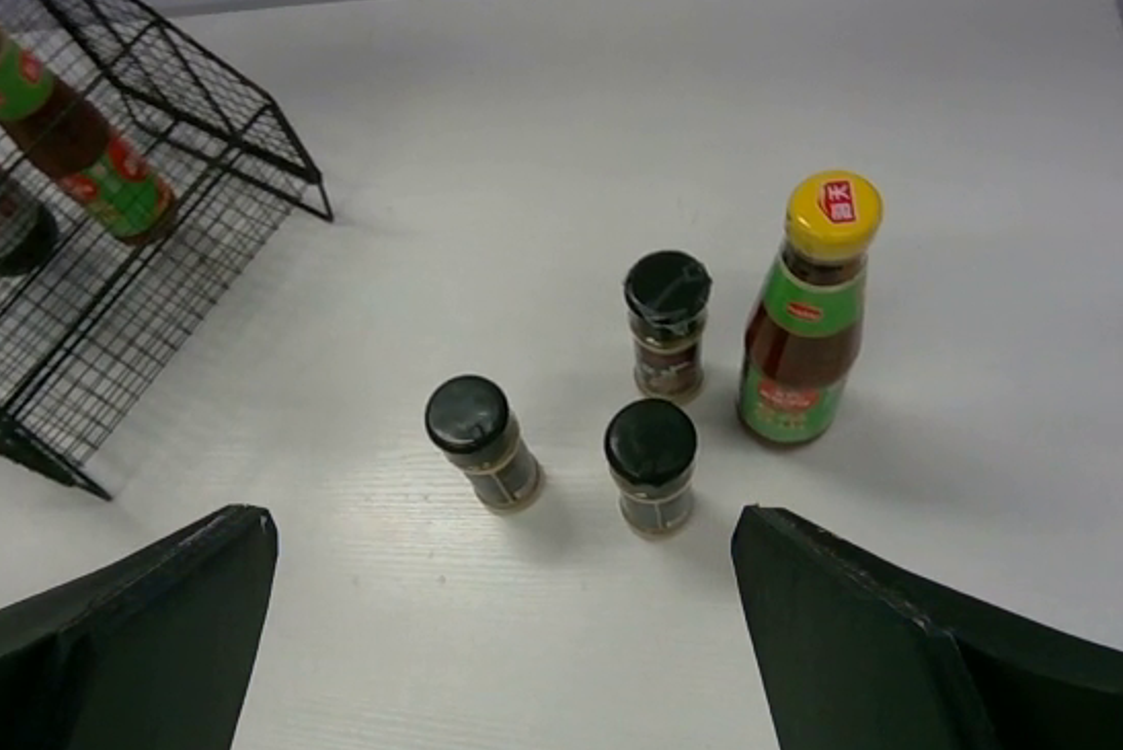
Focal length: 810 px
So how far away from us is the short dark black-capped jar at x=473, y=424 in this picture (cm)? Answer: Roughly 37.7 centimeters from the viewpoint.
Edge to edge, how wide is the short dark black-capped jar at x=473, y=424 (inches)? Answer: 1.4 inches wide.
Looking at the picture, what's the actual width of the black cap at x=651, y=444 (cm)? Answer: It's about 4.0 centimeters across.
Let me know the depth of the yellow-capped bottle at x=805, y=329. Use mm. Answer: It's about 338 millimeters away.
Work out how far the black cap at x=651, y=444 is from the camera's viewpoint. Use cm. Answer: It's roughly 35.8 centimeters from the lens.
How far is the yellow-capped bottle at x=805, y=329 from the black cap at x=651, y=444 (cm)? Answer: 8.1 centimeters or so.
